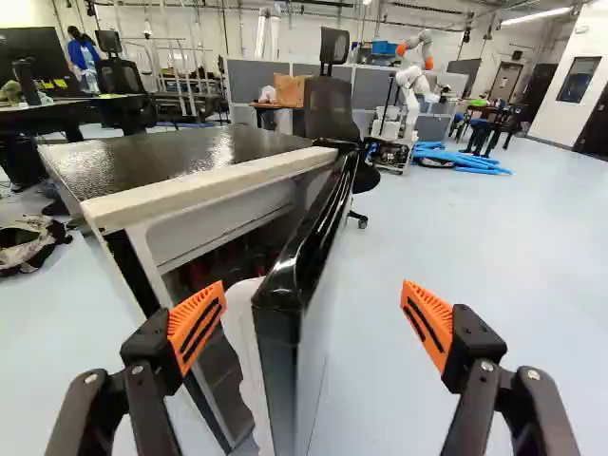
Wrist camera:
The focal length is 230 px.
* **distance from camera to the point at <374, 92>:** 3.21 m
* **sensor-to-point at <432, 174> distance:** 3.10 m
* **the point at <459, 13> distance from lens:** 6.09 m
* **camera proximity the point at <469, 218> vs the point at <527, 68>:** the point at <469, 218>
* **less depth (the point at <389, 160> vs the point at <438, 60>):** the point at <389, 160>
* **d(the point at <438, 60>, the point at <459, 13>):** 1.15 m
